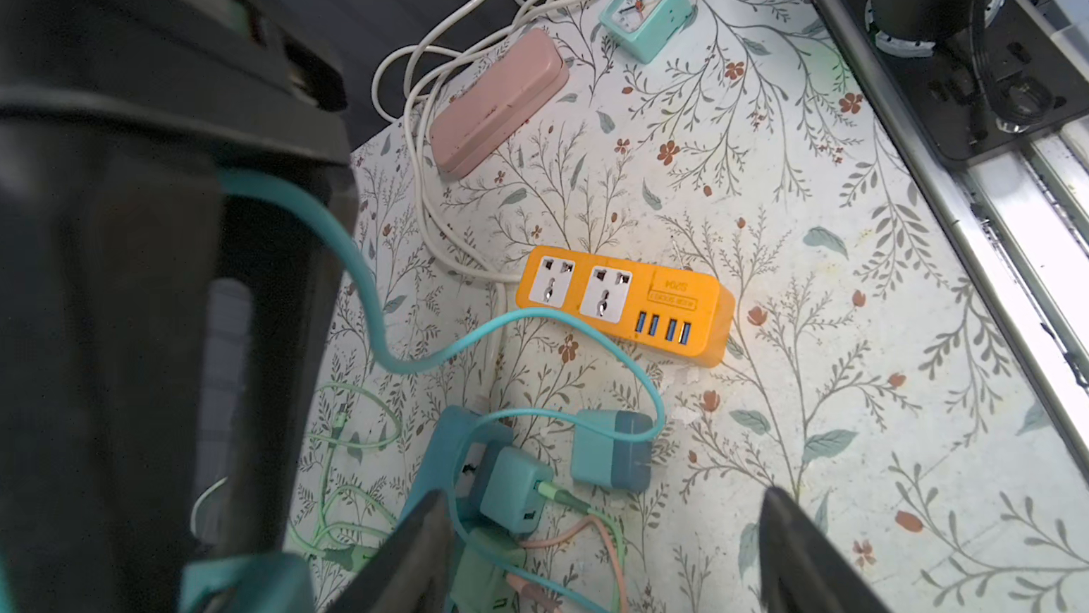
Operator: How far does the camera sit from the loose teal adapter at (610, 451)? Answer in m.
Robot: Approximately 0.284 m
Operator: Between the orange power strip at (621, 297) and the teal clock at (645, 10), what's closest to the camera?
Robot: The orange power strip
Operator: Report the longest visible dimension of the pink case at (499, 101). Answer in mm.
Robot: Approximately 165 mm
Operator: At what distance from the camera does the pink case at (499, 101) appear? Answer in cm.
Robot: Approximately 47.0 cm
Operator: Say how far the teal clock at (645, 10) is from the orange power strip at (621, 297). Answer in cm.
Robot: Approximately 24.2 cm
